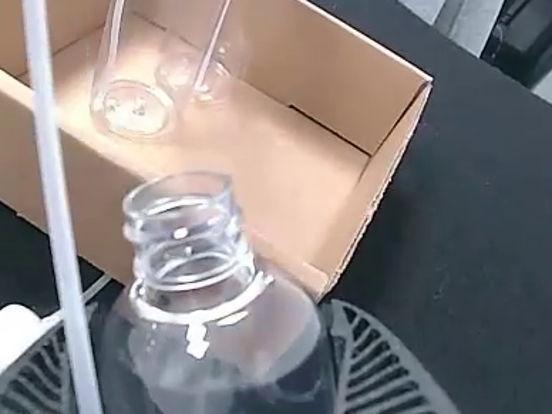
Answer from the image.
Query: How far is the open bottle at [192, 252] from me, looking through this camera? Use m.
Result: 0.098 metres
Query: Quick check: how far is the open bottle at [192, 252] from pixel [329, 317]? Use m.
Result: 0.035 metres
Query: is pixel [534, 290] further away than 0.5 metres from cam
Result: no
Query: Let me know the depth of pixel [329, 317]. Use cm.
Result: 12.0 centimetres
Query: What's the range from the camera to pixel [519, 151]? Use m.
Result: 0.378 metres
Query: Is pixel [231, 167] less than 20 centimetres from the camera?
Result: no
